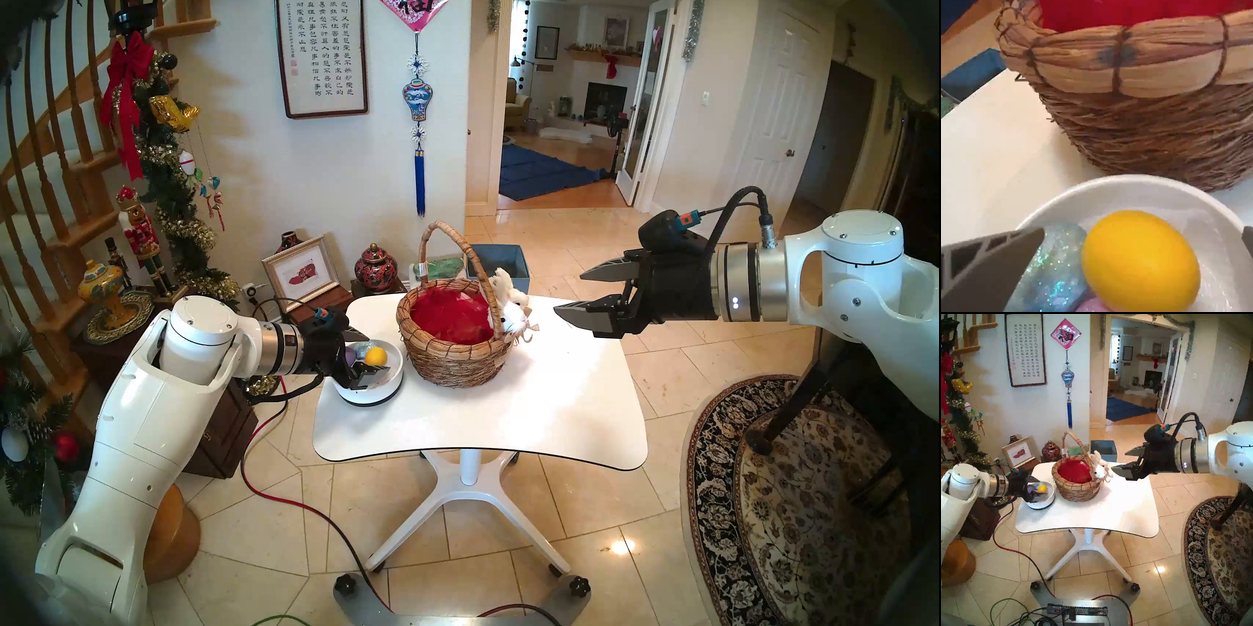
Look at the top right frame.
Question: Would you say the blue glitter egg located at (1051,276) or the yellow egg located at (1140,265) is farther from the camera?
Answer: blue glitter egg

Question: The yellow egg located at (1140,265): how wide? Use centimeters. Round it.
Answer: 5

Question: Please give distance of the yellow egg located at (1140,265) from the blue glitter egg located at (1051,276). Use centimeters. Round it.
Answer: 5

